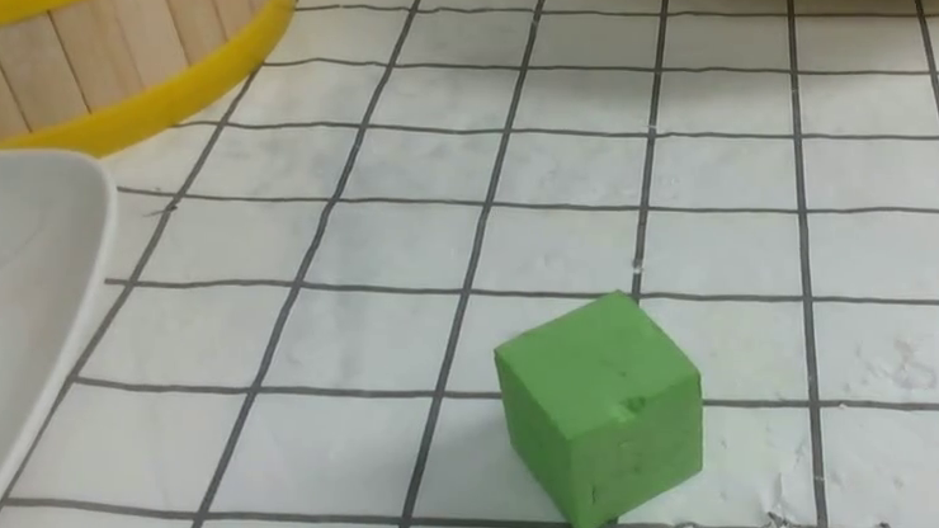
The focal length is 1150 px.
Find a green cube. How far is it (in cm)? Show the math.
Location: (602, 409)
Endpoints: (554, 318), (655, 496)
Size in the image = sqrt((655 - 554)^2 + (496 - 318)^2) = 205 px
Physical size: about 4.4 cm
Distance from the camera = focal length * physical size / size in the image = 1150 * 4.4 / 205 = 24.7 cm
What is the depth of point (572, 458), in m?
0.227
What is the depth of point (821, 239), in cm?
31.6
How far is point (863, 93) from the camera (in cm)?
36.7
